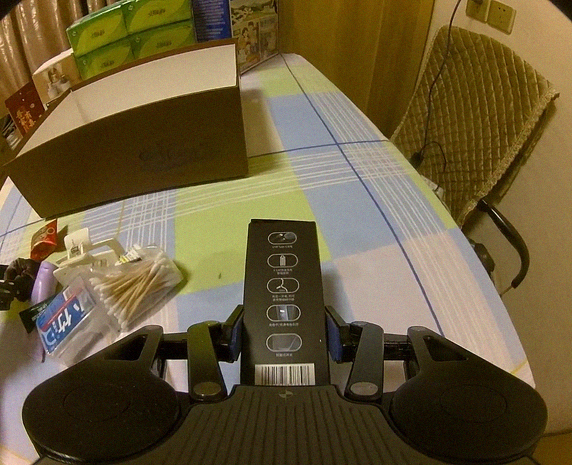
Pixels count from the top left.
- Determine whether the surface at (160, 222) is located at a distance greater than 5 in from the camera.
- yes
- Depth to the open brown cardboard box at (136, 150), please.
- 9.6 in
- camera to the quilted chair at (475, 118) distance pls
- 20.0 in
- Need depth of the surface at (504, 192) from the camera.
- 21.7 in
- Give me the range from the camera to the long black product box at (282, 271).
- 5.2 in
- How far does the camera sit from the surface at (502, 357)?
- 6.9 in
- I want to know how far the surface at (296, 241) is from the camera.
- 5.6 in
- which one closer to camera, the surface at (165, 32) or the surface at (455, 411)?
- the surface at (455, 411)
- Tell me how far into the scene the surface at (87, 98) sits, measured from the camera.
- 13.6 in
